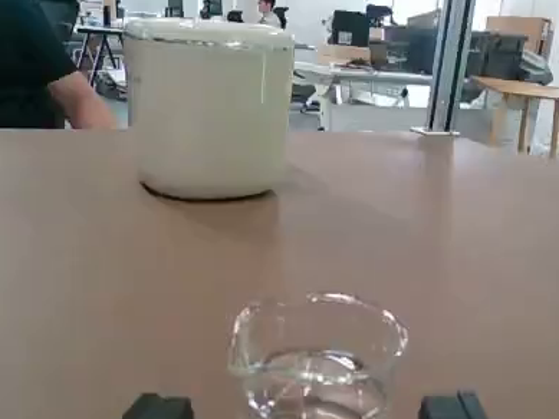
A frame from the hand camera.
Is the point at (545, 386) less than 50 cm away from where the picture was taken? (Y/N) Y
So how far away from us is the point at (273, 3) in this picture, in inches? 238.9 in
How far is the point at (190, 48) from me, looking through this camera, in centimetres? 41.7 cm
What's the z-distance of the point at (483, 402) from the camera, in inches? 8.8 in
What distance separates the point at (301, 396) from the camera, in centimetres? 14.6 cm
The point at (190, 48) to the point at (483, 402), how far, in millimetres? 315 mm
